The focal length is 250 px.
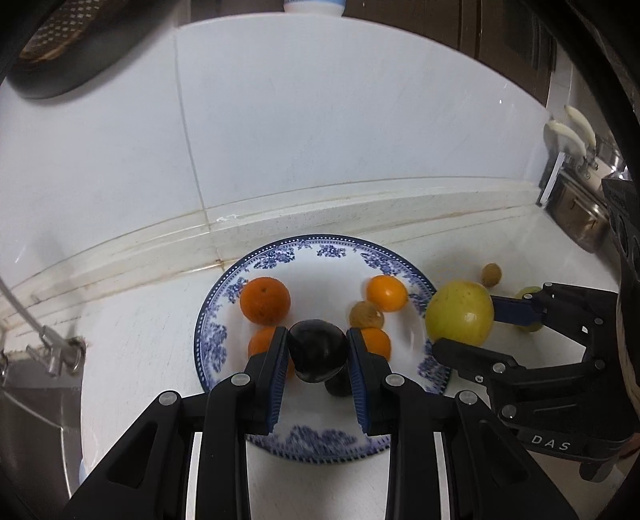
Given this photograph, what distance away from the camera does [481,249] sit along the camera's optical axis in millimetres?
283

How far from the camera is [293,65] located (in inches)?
5.94

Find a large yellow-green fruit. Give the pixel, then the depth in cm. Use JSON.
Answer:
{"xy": [459, 312], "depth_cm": 12.0}

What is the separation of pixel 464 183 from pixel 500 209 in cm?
14.2

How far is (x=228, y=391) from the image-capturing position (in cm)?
6.9

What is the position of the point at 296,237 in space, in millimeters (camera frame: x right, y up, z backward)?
(-22, 36, -262)

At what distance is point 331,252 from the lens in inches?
10.00

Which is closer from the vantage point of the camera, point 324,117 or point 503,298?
point 503,298

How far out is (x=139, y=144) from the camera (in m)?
0.15

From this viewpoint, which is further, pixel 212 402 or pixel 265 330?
pixel 265 330

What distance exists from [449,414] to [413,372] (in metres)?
0.11

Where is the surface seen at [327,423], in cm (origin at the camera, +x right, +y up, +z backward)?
(0.7, -10.2, -14.2)

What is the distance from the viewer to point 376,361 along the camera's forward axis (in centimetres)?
8.8

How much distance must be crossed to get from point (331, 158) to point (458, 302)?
0.18 meters

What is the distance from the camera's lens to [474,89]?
200 mm

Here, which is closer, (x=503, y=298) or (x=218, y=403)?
(x=218, y=403)

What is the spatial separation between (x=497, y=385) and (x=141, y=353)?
0.26m

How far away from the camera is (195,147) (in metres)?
0.18

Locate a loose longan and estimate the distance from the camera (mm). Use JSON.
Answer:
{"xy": [491, 274], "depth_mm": 225}

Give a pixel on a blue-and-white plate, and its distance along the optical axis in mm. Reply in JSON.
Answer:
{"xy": [208, 320], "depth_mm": 190}

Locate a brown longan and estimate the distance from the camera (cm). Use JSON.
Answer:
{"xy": [366, 314], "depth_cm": 18.3}
